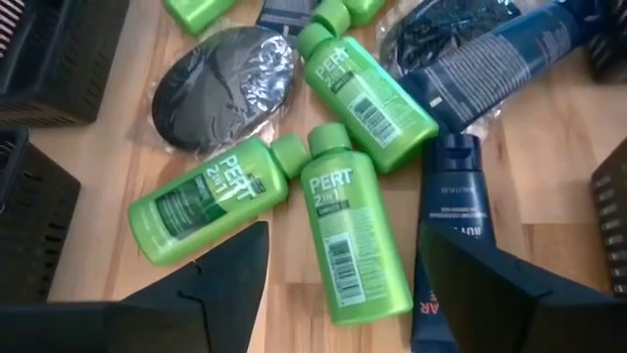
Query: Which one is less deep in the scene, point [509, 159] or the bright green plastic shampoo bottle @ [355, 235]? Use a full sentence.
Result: In the depth comparison of point [509, 159] and the bright green plastic shampoo bottle @ [355, 235], the closer one is the bright green plastic shampoo bottle @ [355, 235].
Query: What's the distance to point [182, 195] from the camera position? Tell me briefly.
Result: Looking through the camera, point [182, 195] is about 162 mm away.
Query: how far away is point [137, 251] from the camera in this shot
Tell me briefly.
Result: Point [137, 251] is at a depth of 181 mm.
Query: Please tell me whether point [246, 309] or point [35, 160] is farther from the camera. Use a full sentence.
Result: Measured from the camera, the farther of point [246, 309] and point [35, 160] is point [35, 160].
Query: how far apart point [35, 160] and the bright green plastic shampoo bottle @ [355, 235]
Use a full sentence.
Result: The estimated distance from the bright green plastic shampoo bottle @ [355, 235] to point [35, 160] is 166 mm.
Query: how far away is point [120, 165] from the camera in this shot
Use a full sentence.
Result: From where the picture was taken, point [120, 165] is about 201 mm away.
